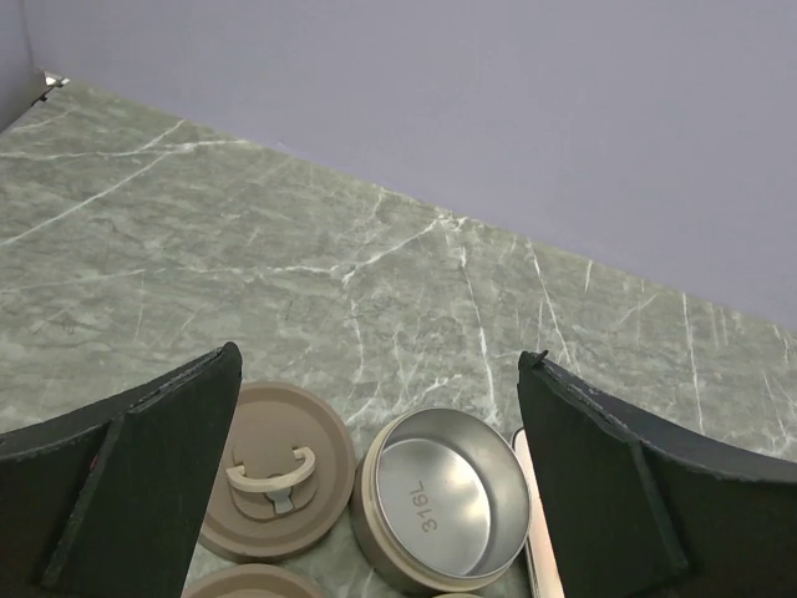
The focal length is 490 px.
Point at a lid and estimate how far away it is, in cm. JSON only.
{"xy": [283, 485], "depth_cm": 29.3}
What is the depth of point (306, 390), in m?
0.355
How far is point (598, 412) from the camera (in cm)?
9.4
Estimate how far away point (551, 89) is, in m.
0.485
